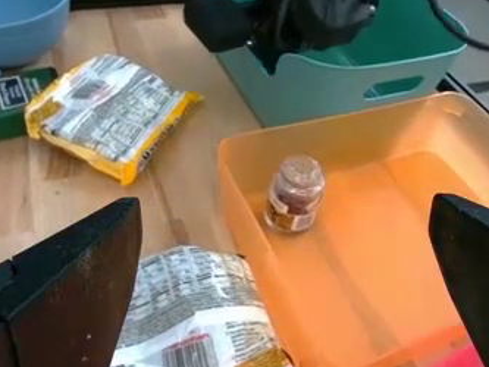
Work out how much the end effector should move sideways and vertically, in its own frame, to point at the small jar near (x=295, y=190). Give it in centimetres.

It's 2.1 centimetres right and 10.3 centimetres down in the gripper's frame.

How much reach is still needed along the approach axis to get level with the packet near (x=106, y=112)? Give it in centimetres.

29.7 centimetres along the approach axis.

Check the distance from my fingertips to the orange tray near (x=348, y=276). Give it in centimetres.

I estimate 28.0 centimetres.

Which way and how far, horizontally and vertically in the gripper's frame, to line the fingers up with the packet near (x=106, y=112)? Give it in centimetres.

Aligning the claw with the packet near (x=106, y=112) in the end effector's frame takes 13.7 centimetres left and 6.6 centimetres down.

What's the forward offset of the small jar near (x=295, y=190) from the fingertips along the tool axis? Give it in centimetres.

Estimated 22.3 centimetres.

